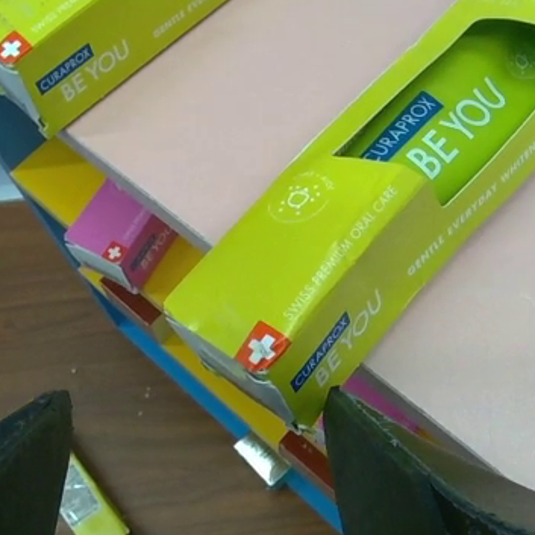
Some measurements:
Centering the tool tip on the carton near (x=288, y=303) calls for a sideways translation of 2.0cm to the right.
From where the picture was taken, the carton near (x=288, y=303) is about 13.1cm away.
